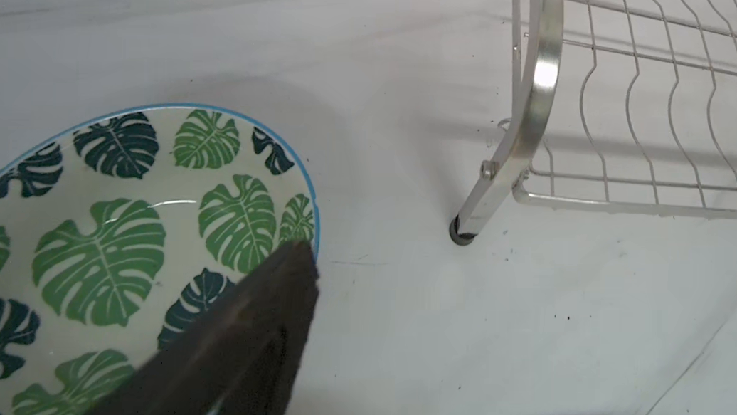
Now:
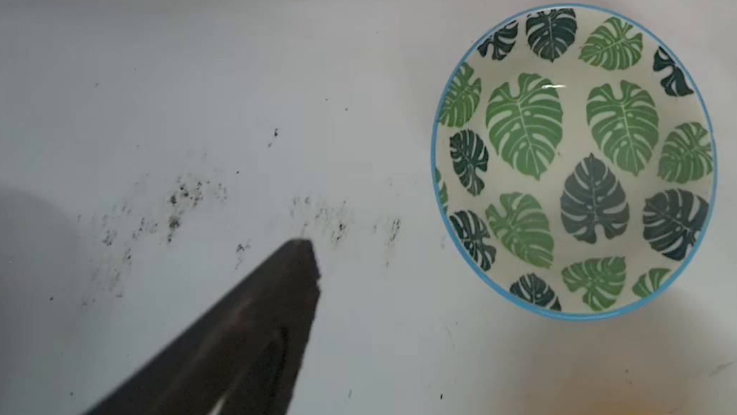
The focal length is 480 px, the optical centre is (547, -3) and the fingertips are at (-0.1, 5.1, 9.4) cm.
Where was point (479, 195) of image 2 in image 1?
[4, 379]
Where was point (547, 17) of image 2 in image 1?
[106, 129]
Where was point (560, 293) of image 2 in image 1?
out of view
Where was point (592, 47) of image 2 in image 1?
[185, 148]
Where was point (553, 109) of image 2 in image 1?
[152, 233]
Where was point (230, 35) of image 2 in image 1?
out of view
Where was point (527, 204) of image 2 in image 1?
[105, 363]
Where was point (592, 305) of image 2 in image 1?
out of view
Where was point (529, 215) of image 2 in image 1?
[106, 375]
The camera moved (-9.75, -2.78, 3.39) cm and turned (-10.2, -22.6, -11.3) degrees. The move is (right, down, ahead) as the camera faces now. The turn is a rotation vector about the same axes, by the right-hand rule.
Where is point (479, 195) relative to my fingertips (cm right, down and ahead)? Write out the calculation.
Match in image 1: (4, 379)
Lens distortion: small
Corrected for the turn = (4, 379) rotated by (10.2, 22.6, 11.3) degrees = (305, 120)
Disparity in x = 305 - 479 = -174 px
Pixels from centre = 305 - 547 = -242 px
Depth = (focal length * move right - pixels from centre * move ahead) / disparity = (480 * (-9.75) - (-242) * 3.39) / (-174) = (-4680 - (-820.38)) / (-174) = -3859.62 / (-174) = 22.2 cm
Right of the camera ≈ -3.1 cm
Down from the camera ≈ 8.6 cm
From the fingertips = (right, down, depth) - fingertips = (-3.1, 8.6, 22.2) - (-0.1, 5.1, 9.4) = (-3.0, 3.5, 12.8) cm
Is that point where the fingertips would close? no
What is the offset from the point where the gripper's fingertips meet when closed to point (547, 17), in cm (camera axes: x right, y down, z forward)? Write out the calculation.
Match in image 1: (106, 129)
Lens distortion: small
Corrected for the turn = (106, 129) rotated by (10.2, 22.6, 11.3) degrees = (371, -30)
Disparity in x = 371 - 547 = -176 px
Pixels from centre = 371 - 547 = -176 px
Depth = (focal length * move right - pixels from centre * move ahead) / disparity = (480 * (-9.75) - (-176) * 3.39) / (-176) = (-4680 - (-596.64)) / (-176) = -4083.36 / (-176) = 23.2 cm
Right of the camera = (x - centre x) * depth / focal length = (547 - 547) * 23.2 / 480 = 0.0 cm
Down from the camera = (y - centre y) * depth / focal length = (17 - (-3)) * 23.2 / 480 = 1.0 cm
From the fingertips = (right, down, depth) - fingertips = (0.0, 1.0, 23.2) - (-0.1, 5.1, 9.4) = (0.1, -4.1, 13.8) cm
Is that point where the fingertips would close? no
